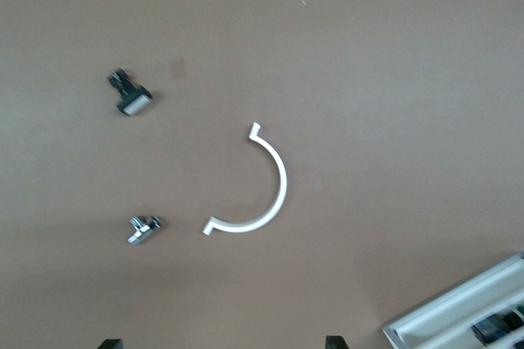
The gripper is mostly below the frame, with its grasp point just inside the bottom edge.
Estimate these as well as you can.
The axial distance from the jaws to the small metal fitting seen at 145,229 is 39.5 cm.
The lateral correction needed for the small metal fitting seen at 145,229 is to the left.
